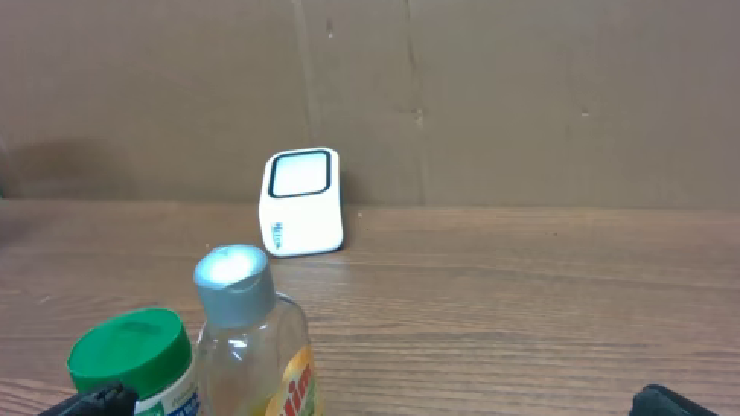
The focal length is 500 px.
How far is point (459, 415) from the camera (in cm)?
32.8
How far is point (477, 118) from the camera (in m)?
0.590
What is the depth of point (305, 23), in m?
0.599
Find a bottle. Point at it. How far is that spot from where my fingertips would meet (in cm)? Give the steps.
Where the fingertips would meet: at (393, 408), depth ≈ 9.5 cm
Bottle: at (265, 398), depth ≈ 21.6 cm
Forward = object depth - fingertip depth = 21.6 - 9.5 = 12.1 cm
Right of the fingertips ≈ -5.6 cm
Down from the fingertips ≈ 4.1 cm
Straight-line distance = √(forward² + right² + down²) = √(12.1² + (-5.6)² + 4.1²) = 13.9 cm
